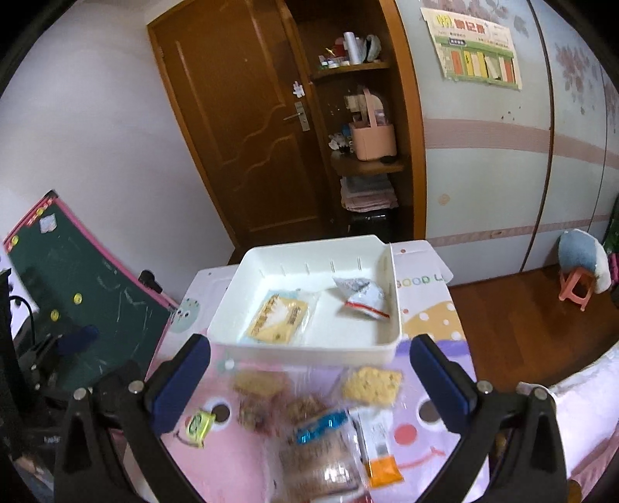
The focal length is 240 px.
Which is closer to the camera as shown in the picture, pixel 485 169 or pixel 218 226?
pixel 485 169

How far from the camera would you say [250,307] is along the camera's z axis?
50.5cm

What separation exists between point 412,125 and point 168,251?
129.9 cm

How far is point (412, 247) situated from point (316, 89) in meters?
1.123

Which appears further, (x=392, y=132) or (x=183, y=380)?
(x=392, y=132)

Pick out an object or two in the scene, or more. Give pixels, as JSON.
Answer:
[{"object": "pink stool", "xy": [576, 288]}]

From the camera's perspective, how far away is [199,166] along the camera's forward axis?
4.663 ft

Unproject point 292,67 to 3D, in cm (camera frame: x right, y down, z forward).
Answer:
(-9.9, -113.1, 99.3)

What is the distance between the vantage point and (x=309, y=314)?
1.473 feet

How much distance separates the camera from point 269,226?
1.765 meters

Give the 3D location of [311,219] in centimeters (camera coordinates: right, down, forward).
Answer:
(0.8, -33.8, 170.1)

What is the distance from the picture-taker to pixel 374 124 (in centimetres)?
80.6

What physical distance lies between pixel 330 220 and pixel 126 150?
140.6 centimetres

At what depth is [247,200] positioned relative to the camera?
5.339 feet

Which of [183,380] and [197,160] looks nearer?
[183,380]

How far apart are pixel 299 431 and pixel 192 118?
1710 mm

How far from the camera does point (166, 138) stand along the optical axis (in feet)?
3.627

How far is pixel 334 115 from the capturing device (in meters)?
1.175
